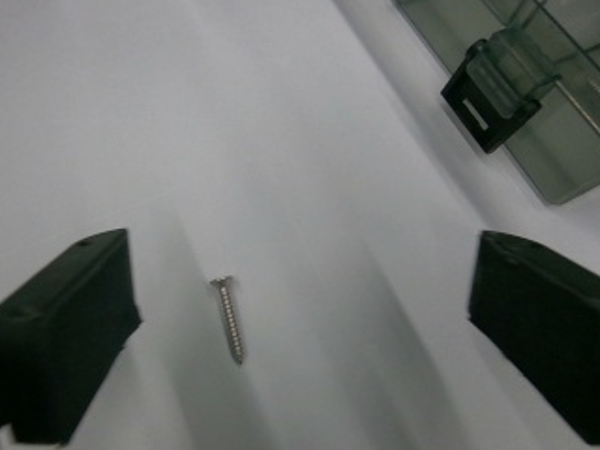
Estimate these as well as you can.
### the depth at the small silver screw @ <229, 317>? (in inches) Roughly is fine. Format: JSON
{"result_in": 5}

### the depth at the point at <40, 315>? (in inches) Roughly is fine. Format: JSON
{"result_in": 2}

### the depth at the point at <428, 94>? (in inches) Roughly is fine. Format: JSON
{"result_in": 6}

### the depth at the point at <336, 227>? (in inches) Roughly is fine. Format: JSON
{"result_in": 5}

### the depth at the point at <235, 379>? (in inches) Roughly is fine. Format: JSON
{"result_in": 4}

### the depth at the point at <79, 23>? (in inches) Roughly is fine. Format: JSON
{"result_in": 6}

